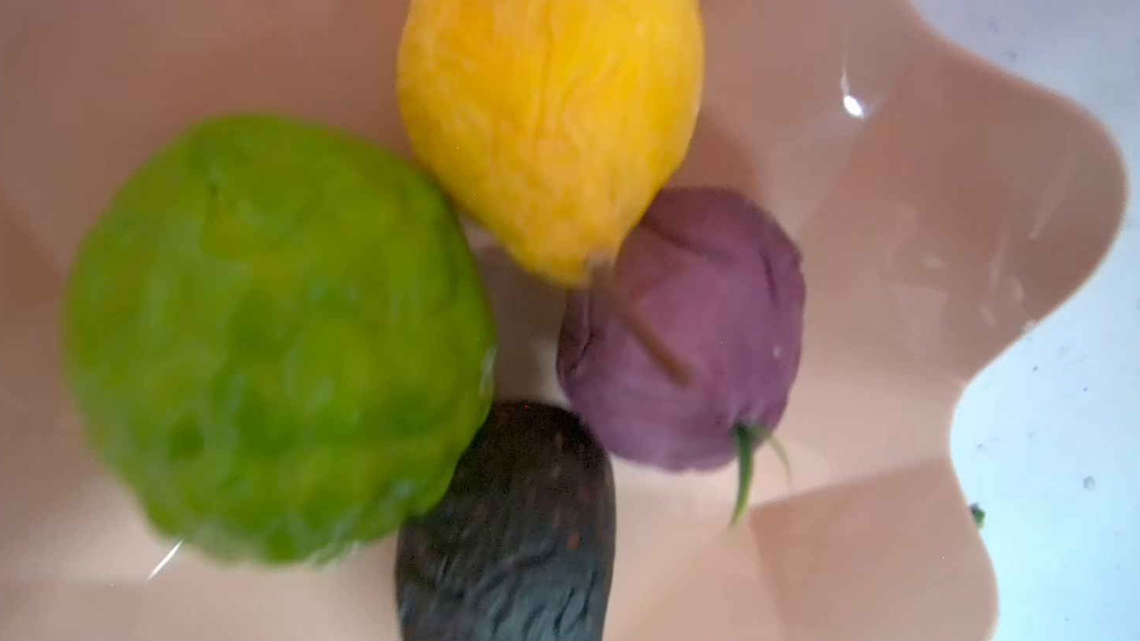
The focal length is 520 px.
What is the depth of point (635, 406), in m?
0.102
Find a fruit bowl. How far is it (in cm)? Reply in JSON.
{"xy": [889, 573], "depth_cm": 13.3}
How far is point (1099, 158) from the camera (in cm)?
9.4
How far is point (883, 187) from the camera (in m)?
0.114
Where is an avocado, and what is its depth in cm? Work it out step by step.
Position in the image: (503, 598)
Endpoints: (395, 577), (606, 611)
Apparent span = √((606 - 395)² + (611 - 577)²) = 214 px
Real span ≈ 4.7 cm
Depth = focal length × real span / apparent span = 520 × 4.7 / 214 = 11.4 cm
